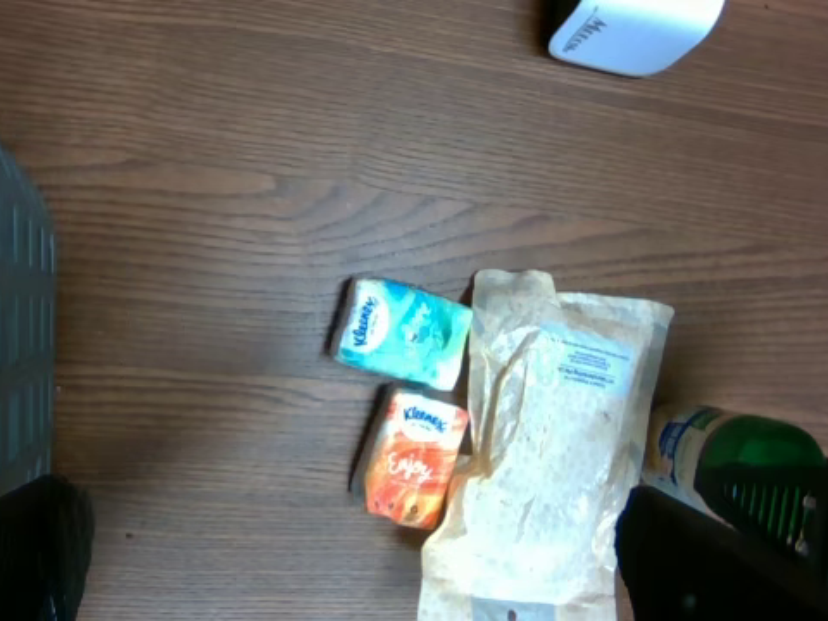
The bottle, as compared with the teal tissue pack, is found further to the right in the image.
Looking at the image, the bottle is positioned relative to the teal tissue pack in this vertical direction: down.
